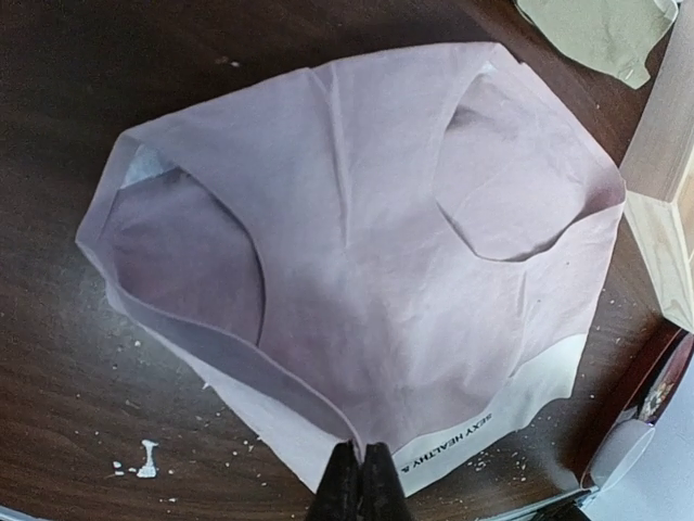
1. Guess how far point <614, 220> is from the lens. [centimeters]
19.2cm from the camera.
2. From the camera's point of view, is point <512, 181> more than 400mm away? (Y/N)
N.
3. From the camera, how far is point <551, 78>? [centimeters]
Around 15.7cm.
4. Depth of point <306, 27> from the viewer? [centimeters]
Approximately 11.1cm.
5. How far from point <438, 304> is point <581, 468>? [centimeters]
Roughly 38.6cm in a straight line.
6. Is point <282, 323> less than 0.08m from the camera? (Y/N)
N.
